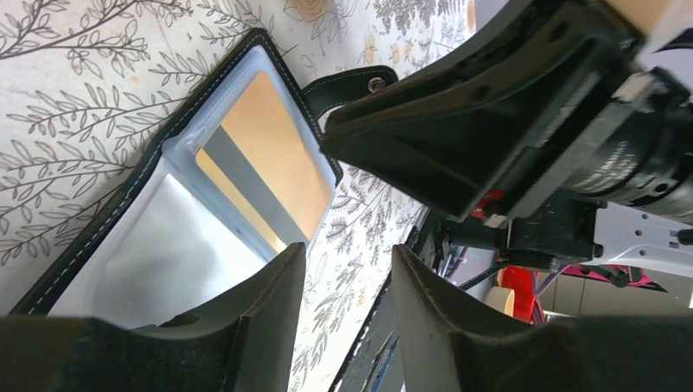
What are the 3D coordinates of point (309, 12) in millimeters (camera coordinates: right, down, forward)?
(-21, -103, 208)

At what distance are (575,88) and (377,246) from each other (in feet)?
0.660

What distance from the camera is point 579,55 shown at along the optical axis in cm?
12.6

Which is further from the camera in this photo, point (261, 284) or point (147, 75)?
point (147, 75)

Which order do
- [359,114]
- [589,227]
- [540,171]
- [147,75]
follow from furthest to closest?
[589,227]
[359,114]
[540,171]
[147,75]

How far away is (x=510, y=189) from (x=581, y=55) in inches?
2.64

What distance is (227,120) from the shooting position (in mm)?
152

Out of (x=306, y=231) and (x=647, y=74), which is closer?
(x=647, y=74)

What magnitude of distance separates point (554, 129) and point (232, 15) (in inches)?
5.67

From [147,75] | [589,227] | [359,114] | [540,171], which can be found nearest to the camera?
[147,75]

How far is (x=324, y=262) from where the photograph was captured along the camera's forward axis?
24.1cm

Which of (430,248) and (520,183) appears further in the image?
(430,248)

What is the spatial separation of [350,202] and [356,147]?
0.280ft

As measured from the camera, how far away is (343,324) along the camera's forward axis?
268mm

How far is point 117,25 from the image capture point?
0.408 feet

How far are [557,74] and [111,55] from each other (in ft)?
0.512

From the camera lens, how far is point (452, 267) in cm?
46.9

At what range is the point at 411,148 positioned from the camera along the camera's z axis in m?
0.175

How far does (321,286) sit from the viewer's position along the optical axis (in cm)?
24.0

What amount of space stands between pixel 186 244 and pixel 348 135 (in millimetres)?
87

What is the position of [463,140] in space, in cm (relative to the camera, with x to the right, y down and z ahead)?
(5.4, -2.5, 16.8)

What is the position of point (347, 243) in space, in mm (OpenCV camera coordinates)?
(1, 34, 264)

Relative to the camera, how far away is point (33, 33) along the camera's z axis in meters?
0.106
